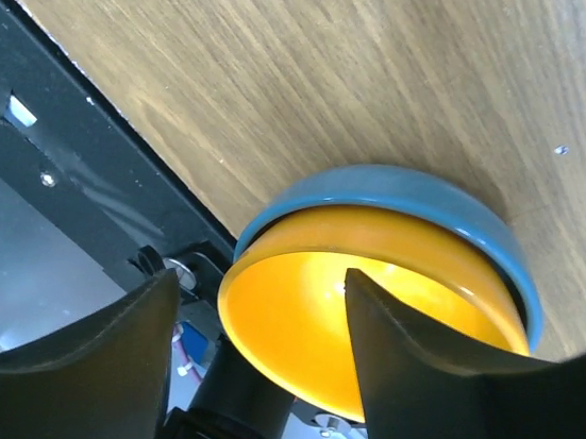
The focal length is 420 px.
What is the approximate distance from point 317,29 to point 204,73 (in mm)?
52

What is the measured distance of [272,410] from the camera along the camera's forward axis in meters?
0.252

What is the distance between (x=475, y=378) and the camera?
0.052 m

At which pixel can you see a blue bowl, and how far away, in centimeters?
(434, 191), 13.4 centimeters

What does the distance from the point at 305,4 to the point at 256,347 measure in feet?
0.456

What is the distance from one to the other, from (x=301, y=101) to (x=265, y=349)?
0.110m

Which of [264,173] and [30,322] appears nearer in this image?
[264,173]

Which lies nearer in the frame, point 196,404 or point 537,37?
point 537,37

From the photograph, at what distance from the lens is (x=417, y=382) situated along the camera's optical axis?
7.4 centimetres

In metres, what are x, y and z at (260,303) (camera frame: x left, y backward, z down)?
(0.014, -0.181, 0.037)

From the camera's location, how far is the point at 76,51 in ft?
0.602

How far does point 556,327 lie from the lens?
0.648 ft

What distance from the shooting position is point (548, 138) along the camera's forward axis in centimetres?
14.3

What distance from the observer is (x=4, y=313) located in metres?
0.462

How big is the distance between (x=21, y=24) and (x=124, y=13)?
0.062 m

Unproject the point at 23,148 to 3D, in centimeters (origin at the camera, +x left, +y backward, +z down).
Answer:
(16.1, -24.2, -4.3)

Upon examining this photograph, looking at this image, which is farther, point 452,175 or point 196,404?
point 196,404

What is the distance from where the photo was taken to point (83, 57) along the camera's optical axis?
185 millimetres
